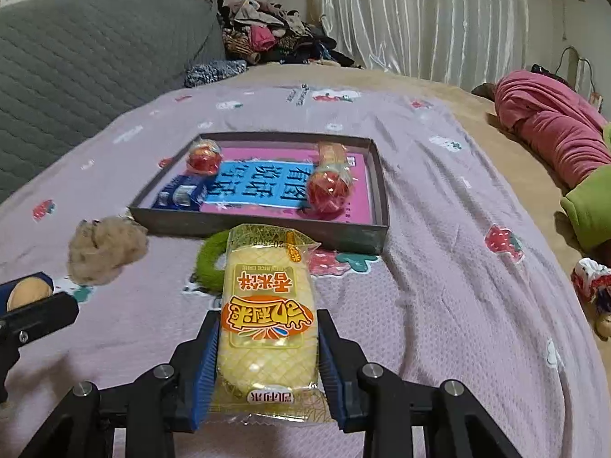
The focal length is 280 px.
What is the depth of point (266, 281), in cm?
11.9
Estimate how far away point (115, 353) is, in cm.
19.3
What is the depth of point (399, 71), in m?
1.887
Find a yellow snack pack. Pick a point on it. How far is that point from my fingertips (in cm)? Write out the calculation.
Where the fingertips would meet: at (271, 323), depth ≈ 12.9 cm
Yellow snack pack: at (267, 333), depth ≈ 10.0 cm
Forward = object depth - fingertip depth = 10.0 - 12.9 = -2.9 cm
Right of the fingertips ≈ -0.1 cm
Down from the fingertips ≈ -0.4 cm
Distance = sqrt(forward^2 + right^2 + down^2) = sqrt((-2.9)^2 + (-0.1)^2 + (-0.4)^2) = 2.9 cm
